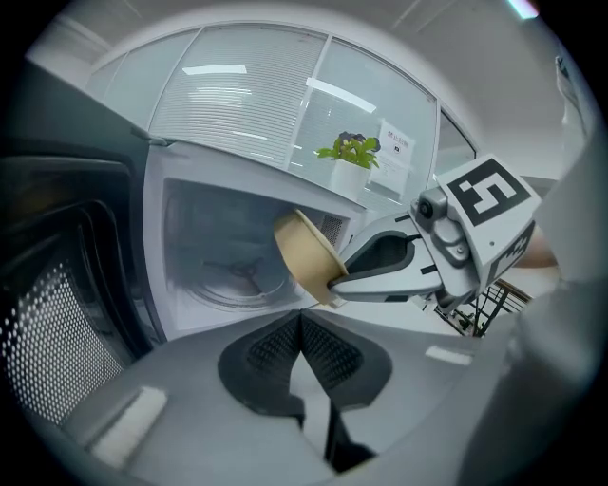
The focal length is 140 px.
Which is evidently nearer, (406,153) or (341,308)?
(341,308)

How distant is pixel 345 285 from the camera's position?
0.433 feet

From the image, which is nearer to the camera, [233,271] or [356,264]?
[356,264]

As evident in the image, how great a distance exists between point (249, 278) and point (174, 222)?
21.7 cm

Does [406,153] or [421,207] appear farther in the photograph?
[406,153]

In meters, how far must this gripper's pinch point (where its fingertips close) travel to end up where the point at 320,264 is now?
0.041

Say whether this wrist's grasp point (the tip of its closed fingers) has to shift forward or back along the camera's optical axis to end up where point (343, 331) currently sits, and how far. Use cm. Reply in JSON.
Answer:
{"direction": "back", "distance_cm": 4.2}

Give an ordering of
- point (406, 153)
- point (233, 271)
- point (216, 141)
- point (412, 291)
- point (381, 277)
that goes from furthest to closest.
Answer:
point (406, 153)
point (216, 141)
point (233, 271)
point (381, 277)
point (412, 291)

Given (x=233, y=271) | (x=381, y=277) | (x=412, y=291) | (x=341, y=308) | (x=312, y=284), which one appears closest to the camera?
(x=412, y=291)

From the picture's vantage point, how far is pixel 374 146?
224 millimetres

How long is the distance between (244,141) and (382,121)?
0.925 m

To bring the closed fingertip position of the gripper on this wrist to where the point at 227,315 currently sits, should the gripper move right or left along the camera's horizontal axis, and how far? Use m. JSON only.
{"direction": "left", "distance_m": 0.115}

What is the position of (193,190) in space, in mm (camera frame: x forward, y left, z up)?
(287, 261, 123)

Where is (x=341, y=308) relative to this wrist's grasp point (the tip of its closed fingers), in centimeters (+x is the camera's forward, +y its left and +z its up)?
(23.1, -9.4, -11.9)

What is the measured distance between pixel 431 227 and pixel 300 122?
921 mm

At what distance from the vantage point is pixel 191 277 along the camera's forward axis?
219mm

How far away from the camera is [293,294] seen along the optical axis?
0.271 meters

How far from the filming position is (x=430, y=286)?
88 millimetres

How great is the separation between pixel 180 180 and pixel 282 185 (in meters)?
0.098

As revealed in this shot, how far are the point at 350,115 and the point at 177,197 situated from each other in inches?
40.83

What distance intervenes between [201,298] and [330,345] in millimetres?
212

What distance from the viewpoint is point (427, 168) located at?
86.9 centimetres

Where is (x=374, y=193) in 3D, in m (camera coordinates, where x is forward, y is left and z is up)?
(0.885, -0.497, 0.328)

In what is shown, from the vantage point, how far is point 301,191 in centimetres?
16.7

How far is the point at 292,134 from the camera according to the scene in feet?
2.355

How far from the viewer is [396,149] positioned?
0.800 m

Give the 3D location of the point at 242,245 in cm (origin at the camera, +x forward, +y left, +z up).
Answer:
(39.9, 17.2, -1.2)
